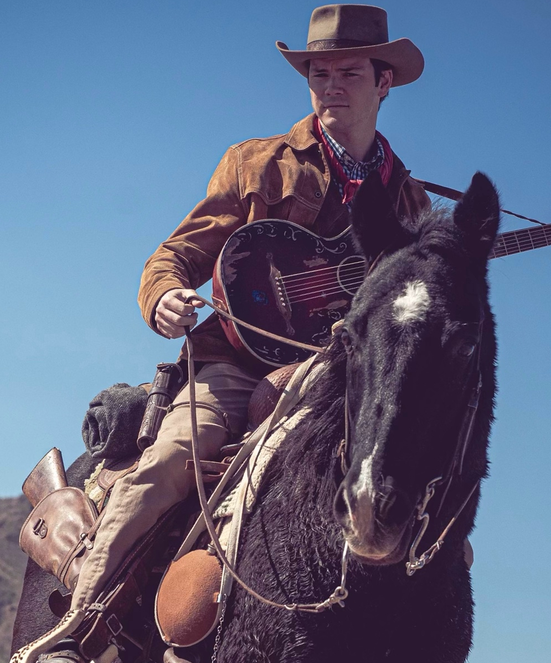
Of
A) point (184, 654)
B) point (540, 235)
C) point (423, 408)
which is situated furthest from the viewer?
point (540, 235)

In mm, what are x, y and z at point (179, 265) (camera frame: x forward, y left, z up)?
(5260, 546, 373)

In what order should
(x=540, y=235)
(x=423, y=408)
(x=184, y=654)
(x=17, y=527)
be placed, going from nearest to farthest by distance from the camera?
(x=423, y=408), (x=184, y=654), (x=540, y=235), (x=17, y=527)

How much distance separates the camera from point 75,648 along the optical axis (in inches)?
172

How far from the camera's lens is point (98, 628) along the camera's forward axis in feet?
14.3

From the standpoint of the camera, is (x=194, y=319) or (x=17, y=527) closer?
(x=194, y=319)

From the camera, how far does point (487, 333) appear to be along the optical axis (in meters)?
4.06

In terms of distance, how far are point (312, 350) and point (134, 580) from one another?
1.44 metres

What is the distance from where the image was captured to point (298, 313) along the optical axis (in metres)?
5.04

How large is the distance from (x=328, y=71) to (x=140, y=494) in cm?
271

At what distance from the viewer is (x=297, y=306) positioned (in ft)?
16.5

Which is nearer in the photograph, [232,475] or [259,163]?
[232,475]

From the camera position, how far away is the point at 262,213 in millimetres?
5414

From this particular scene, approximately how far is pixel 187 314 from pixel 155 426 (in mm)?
785

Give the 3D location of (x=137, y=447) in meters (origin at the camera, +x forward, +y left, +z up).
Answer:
(5.76, 0.86, -0.72)

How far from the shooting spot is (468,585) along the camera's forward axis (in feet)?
14.3

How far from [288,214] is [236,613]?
2.35 meters

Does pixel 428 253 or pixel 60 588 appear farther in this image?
pixel 60 588

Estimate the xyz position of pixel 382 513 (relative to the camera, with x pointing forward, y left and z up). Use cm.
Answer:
(326, -38, -64)

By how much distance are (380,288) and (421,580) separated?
1.23 meters

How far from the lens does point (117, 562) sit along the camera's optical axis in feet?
15.0

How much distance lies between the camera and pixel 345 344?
149 inches

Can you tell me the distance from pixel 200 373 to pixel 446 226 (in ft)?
5.83
